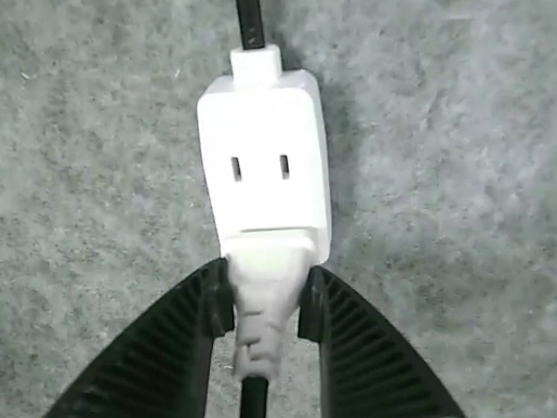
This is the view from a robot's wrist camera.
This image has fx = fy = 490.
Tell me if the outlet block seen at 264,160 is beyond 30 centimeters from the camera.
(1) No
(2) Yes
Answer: (1) No
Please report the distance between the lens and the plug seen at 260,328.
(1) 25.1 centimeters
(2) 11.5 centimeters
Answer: (2) 11.5 centimeters
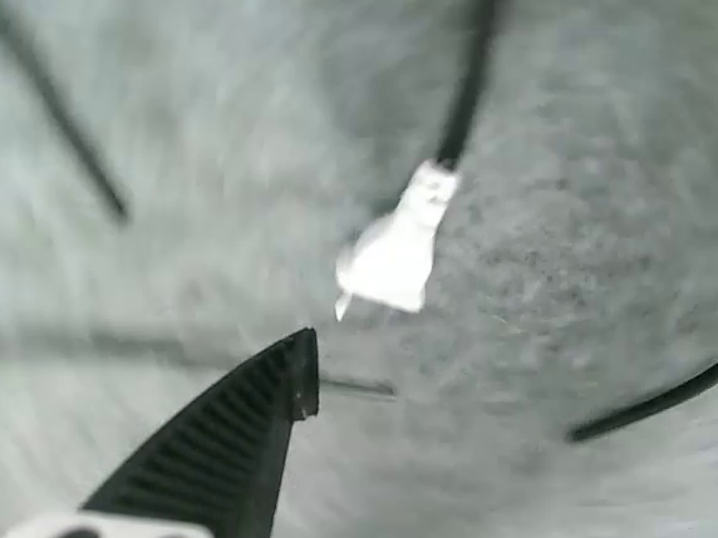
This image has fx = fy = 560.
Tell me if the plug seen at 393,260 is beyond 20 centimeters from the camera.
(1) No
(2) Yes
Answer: (1) No
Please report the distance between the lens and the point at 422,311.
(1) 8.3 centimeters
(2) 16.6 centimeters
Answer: (2) 16.6 centimeters
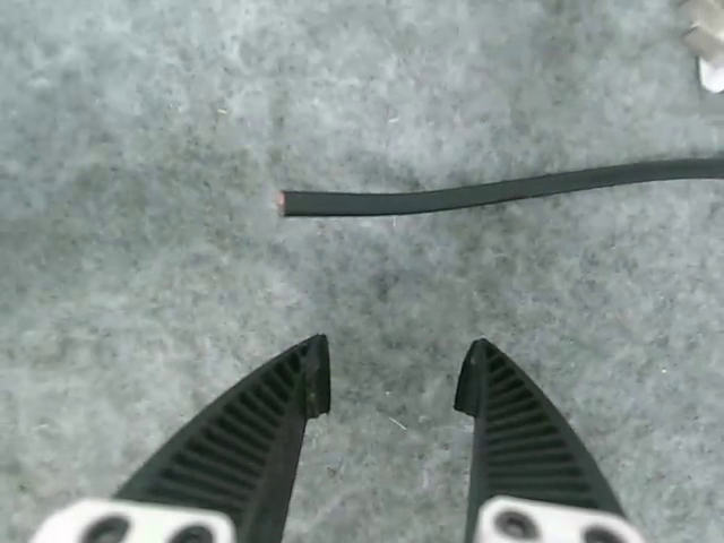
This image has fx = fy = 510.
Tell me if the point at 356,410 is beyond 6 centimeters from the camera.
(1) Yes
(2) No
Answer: (1) Yes
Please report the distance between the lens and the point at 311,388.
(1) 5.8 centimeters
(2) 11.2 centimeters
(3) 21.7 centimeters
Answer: (2) 11.2 centimeters
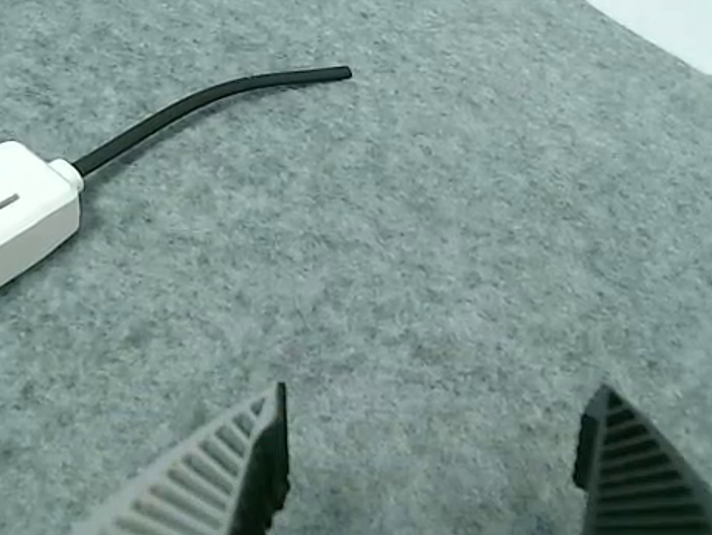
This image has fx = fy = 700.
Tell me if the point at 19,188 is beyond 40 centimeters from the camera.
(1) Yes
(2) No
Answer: (2) No
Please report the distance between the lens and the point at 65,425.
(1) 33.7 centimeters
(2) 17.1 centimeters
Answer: (2) 17.1 centimeters
